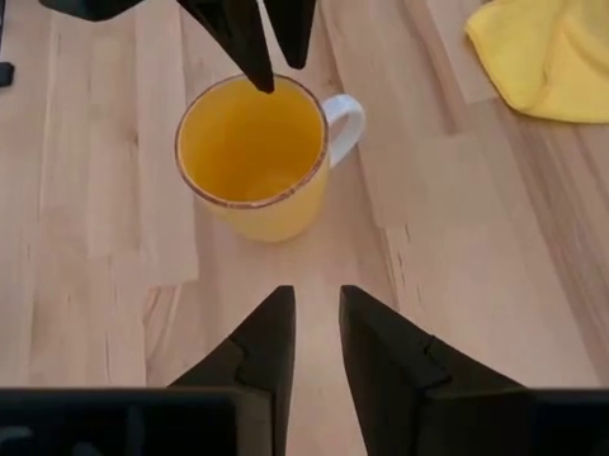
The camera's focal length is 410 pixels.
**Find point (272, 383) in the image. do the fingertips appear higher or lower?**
higher

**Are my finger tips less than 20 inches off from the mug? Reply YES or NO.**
YES

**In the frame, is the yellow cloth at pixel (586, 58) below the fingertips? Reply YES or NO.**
NO

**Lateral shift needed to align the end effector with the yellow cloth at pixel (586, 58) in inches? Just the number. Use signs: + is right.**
8.9

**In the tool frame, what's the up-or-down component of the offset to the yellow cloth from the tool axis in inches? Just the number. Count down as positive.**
-2.7

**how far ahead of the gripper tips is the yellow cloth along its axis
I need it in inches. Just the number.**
9.9

